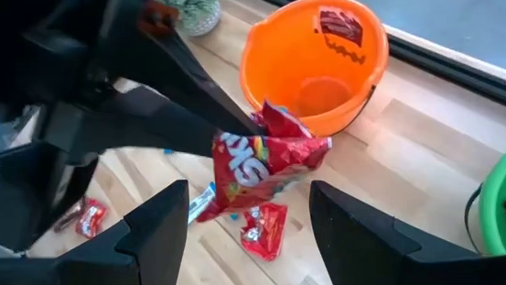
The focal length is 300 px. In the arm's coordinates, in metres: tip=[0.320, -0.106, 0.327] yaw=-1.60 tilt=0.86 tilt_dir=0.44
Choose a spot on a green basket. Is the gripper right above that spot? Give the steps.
Green basket: at (502, 184)
Where the gripper would land: (264, 201)
Gap right in the picture ≈ 0.129 m
Gap up in the picture ≈ 0.038 m
Picture right, in the arm's axes = (cos(yaw), sin(yaw)) = (cos(-1.60), sin(-1.60)) = (-0.029, -1.000)
Picture up, in the arm's axes = (-sin(yaw), cos(yaw)) = (1.000, -0.029)
Move = gap right × picture right + gap up × picture up = 0.129 × (-0.029, -1.000) + 0.038 × (1.000, -0.029) = (0.034, -0.130) m
Target = tip + move = (0.320, -0.106) + (0.034, -0.130) = (0.354, -0.236) m
Distance to move = √(0.034² + (-0.130)²) = 0.134 m
Lined up (within 0.02 m)? 0.134 ≥ 0.02, so no
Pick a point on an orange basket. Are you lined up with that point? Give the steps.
Orange basket: at (316, 55)
Where the gripper would land: (264, 201)
Gap right in the picture ≈ -0.012 m, ignoring height (the point only appears right of the landing spot because of the viewpoint)
Gap up in the picture ≈ 0.262 m
Picture right, in the arm's axes = (cos(yaw), sin(yaw)) = (cos(-1.60), sin(-1.60)) = (-0.029, -1.000)
Picture up, in the arm's axes = (-sin(yaw), cos(yaw)) = (1.000, -0.029)
Move = gap right × picture right + gap up × picture up = -0.012 × (-0.029, -1.000) + 0.262 × (1.000, -0.029) = (0.262, 0.004) m
Target = tip + move = (0.320, -0.106) + (0.262, 0.004) = (0.582, -0.102) m
Distance to move = √(0.262² + 0.004²) = 0.262 m
Lined up (within 0.02 m)? 0.262 ≥ 0.02, so no
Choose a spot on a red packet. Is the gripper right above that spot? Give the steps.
Red packet: at (263, 230)
Where the gripper would land: (264, 201)
Gap right in the picture ≈ -0.120 m
Gap up in the picture ≈ 0.024 m, ignoring height (the point only appears below the landing spot because of the viewpoint)
Picture right, in the arm's axes = (cos(yaw), sin(yaw)) = (cos(-1.60), sin(-1.60)) = (-0.029, -1.000)
Picture up, in the arm's axes = (-sin(yaw), cos(yaw)) = (1.000, -0.029)
Move = gap right × picture right + gap up × picture up = -0.120 × (-0.029, -1.000) + 0.024 × (1.000, -0.029) = (0.027, 0.119) m
Target = tip + move = (0.320, -0.106) + (0.027, 0.119) = (0.347, 0.013) m
Distance to move = √(0.027² + 0.119²) = 0.122 m
Lined up (within 0.02 m)? 0.122 ≥ 0.02, so no
